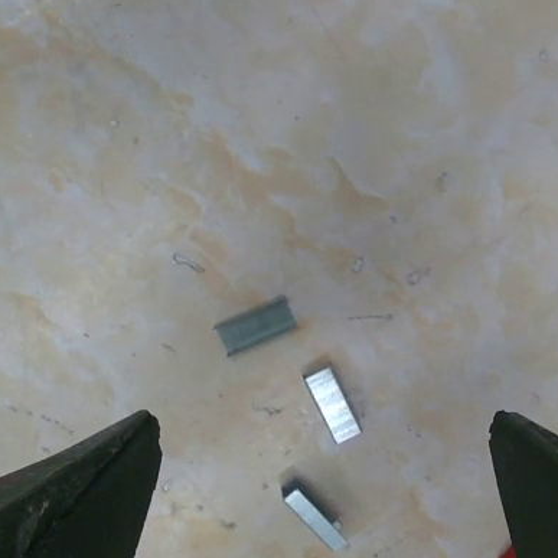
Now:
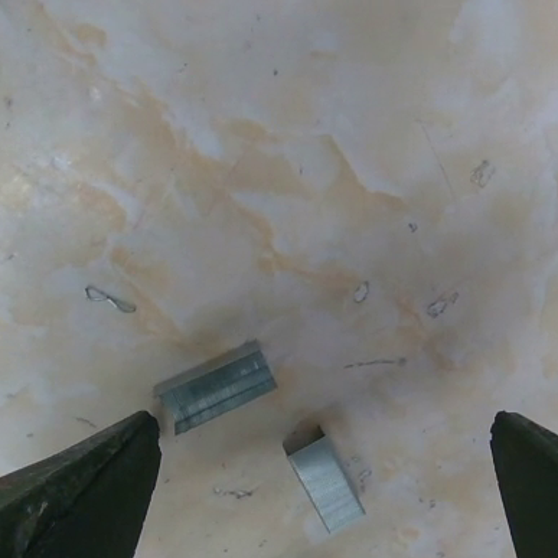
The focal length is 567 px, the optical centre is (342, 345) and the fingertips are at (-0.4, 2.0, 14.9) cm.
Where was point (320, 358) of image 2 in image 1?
[329, 310]
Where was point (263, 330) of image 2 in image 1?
[288, 289]
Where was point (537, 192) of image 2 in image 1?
[486, 195]
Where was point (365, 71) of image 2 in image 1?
[356, 115]
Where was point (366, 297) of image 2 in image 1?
[361, 268]
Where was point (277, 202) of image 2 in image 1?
[298, 201]
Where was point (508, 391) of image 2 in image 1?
[475, 346]
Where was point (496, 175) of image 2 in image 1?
[454, 182]
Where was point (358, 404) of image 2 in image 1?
[357, 347]
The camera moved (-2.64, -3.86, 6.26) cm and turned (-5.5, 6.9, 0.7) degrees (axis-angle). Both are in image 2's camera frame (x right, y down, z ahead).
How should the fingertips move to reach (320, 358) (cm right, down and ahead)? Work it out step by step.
Match in image 1: (329, 310)
Lens distortion: small
Without the rotation = (329, 310) rotated by (5.5, -6.9, -0.7) degrees = (259, 255)
Parallax in y = 255 − 358 = -103 px
Pixels from centre = 255 − 345 = -90 px
Depth = (focal length × move down − pixels from centre × move ahead) / parallax = (567 × (-3.86) − (-90) × 6.26) / (-103) = (-2188.62 − (-563.4)) / (-103) = -1625.22 / (-103) = 15.8 cm
Right of the camera = (x − centre x) × depth / focal length = (320 − 342) × 15.8 / 567 = -0.6 cm
Down from the camera = (y − centre y) × depth / focal length = (358 − 345) × 15.8 / 567 = 0.4 cm
From the fingertips = (right, down, depth) − fingertips = (-0.6, 0.4, 15.8) − (-0.4, 2.0, 14.9) = (-0.2, -1.6, 0.9) cm
Is that point where the fingertips would close? no
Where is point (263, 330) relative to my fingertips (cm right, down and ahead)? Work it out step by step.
Match in image 1: (288, 289)
Lens distortion: small
Without the rotation = (288, 289) rotated by (5.5, -6.9, -0.7) degrees = (216, 233)
Parallax in y = 233 − 330 = -97 px
Pixels from centre = 233 − 345 = -112 px
Depth = (focal length × move down − pixels from centre × move ahead) / parallax = (567 × (-3.86) − (-112) × 6.26) / (-97) = (-2188.62 − (-701.12)) / (-97) = -1487.5 / (-97) = 15.3 cm
Right of the camera = (x − centre x) × depth / focal length = (263 − 342) × 15.3 / 567 = -2.1 cm
Down from the camera = (y − centre y) × depth / focal length = (330 − 345) × 15.3 / 567 = -0.4 cm
From the fingertips = (right, down, depth) − fingertips = (-2.1, -0.4, 15.3) − (-0.4, 2.0, 14.9) = (-1.7, -2.4, 0.4) cm
Is that point where the fingertips would close? no
